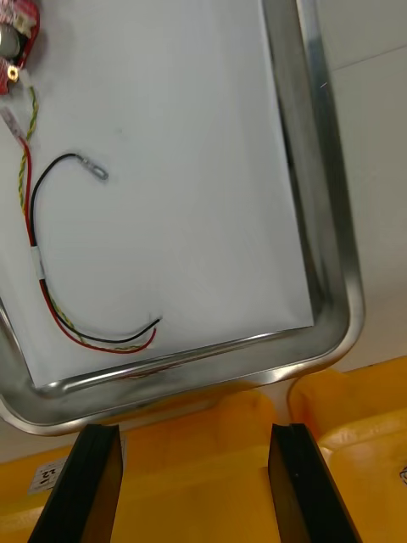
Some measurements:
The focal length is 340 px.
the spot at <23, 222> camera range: 220 millimetres
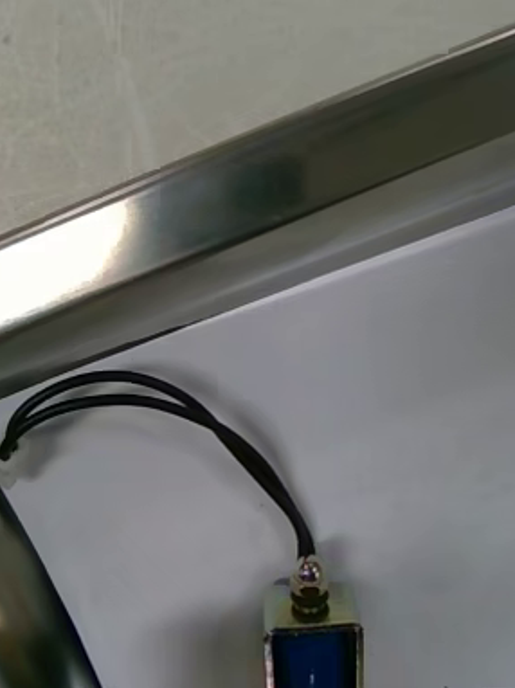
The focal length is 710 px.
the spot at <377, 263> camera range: 118 millimetres
